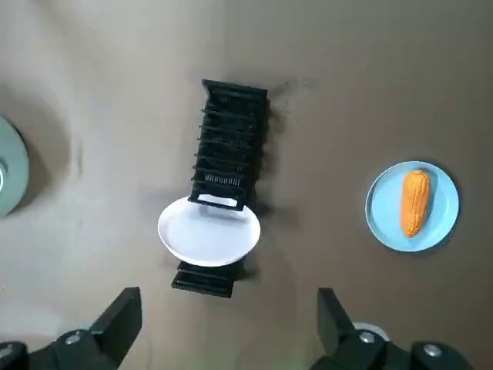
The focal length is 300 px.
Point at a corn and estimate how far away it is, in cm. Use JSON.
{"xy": [417, 181], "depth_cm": 56.8}
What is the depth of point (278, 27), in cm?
58.9
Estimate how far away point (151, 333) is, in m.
0.675
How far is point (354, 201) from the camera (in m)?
0.621
